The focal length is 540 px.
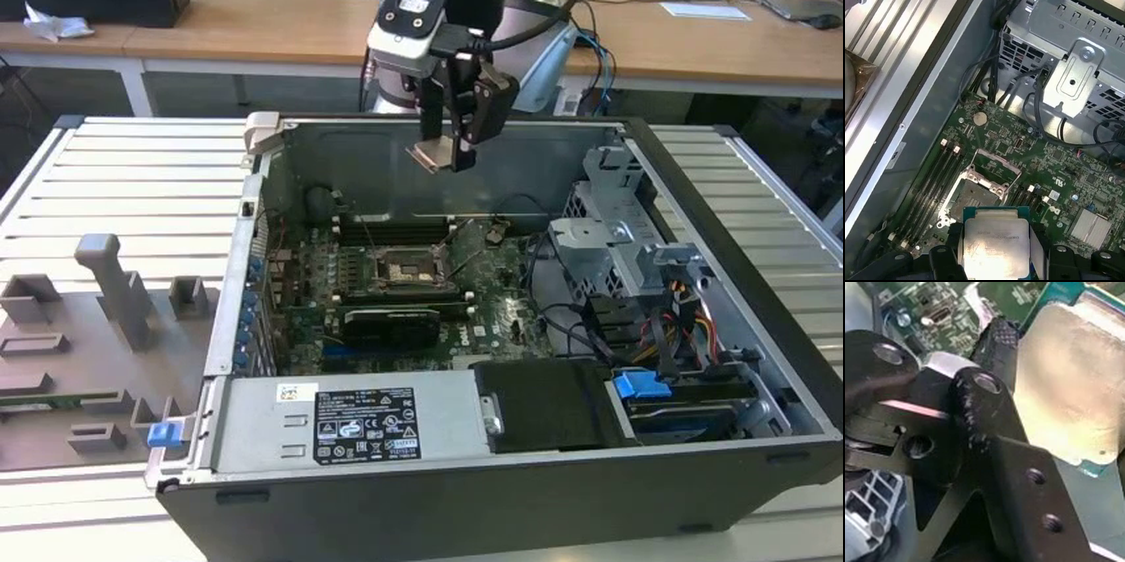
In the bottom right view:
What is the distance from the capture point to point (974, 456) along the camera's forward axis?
0.09 meters

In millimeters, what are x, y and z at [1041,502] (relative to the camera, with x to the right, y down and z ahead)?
(8, 12, 80)

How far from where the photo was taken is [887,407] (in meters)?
0.10

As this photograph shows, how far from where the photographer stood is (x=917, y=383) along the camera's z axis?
0.11 meters

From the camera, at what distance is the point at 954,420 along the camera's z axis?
10.7 cm

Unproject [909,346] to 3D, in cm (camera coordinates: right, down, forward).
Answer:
(-4.6, -4.7, 34.1)

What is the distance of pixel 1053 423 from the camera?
149mm

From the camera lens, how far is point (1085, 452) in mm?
154

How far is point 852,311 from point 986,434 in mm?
280

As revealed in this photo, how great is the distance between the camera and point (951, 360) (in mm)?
126

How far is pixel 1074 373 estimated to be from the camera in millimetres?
139

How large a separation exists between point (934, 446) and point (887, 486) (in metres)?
0.27

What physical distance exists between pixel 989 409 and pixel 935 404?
1.2cm

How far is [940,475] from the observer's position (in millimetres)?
110

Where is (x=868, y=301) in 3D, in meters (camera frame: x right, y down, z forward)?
(-0.072, -0.075, 0.347)

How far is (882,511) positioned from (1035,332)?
0.25 m

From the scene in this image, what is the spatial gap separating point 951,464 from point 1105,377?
2.04 inches

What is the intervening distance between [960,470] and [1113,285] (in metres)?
0.24
